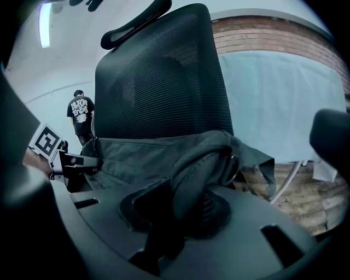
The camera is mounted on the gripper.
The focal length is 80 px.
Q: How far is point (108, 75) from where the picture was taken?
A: 197 mm.
